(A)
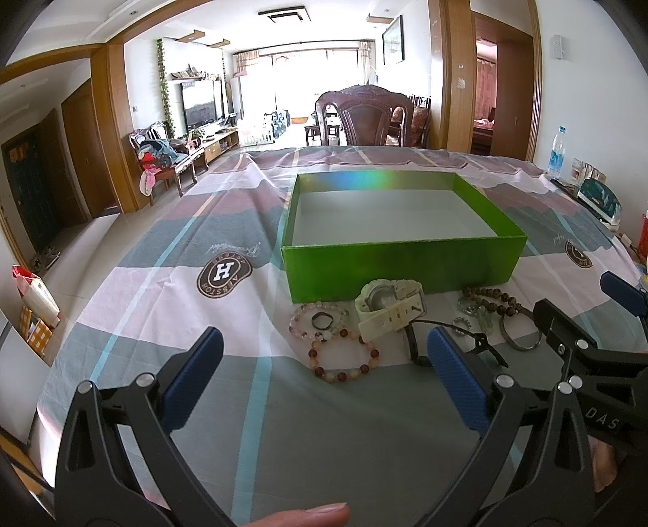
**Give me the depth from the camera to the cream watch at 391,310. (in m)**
0.186

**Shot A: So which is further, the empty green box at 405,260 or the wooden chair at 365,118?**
wooden chair

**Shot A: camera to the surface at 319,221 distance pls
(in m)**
0.388

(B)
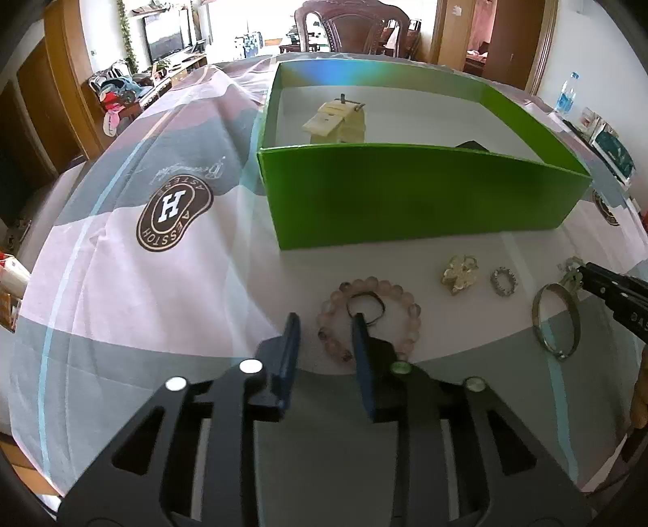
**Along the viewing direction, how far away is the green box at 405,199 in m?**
0.127

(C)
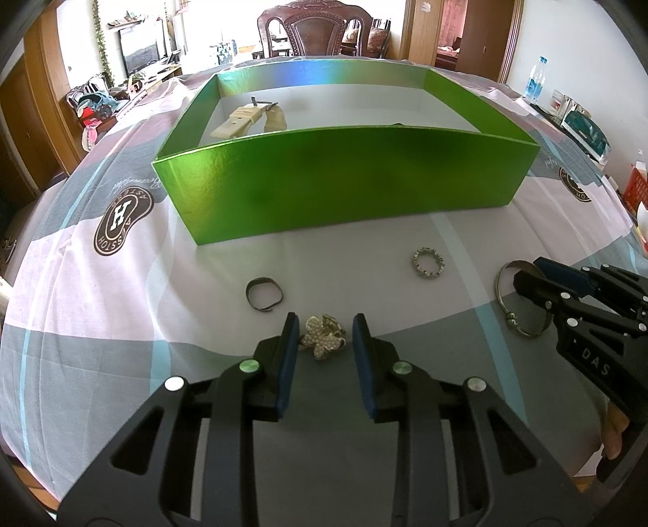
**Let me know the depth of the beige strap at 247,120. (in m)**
0.153

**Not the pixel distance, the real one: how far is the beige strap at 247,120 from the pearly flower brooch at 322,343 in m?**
0.154

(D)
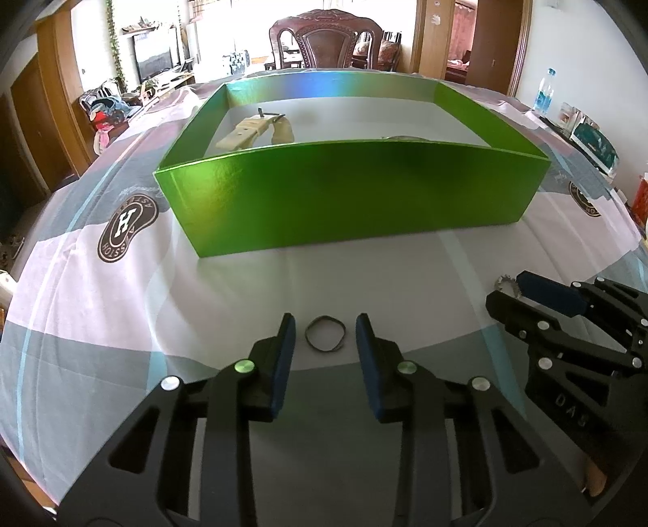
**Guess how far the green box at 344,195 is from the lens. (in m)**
0.134

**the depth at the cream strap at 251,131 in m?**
0.155

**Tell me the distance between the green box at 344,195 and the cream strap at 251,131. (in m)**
0.086

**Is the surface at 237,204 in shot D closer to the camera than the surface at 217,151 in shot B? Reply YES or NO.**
YES

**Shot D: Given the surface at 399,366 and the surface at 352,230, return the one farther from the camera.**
surface at 352,230

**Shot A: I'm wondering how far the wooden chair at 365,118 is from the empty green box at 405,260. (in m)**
0.994

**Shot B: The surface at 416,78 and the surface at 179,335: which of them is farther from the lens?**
surface at 416,78

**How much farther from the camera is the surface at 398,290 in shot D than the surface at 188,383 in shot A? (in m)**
0.074

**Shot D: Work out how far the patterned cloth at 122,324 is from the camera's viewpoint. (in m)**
0.123

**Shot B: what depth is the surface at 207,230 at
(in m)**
0.163

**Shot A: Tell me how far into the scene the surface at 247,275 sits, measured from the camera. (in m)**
0.296

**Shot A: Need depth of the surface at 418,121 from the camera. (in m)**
2.283

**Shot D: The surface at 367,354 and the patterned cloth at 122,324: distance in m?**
0.158

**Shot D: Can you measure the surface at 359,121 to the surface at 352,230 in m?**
0.205

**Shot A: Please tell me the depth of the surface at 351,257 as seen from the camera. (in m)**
0.224

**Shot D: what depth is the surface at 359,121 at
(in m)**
0.287

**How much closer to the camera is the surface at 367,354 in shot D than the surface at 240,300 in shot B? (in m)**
0.044

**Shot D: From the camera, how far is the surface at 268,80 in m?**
0.229

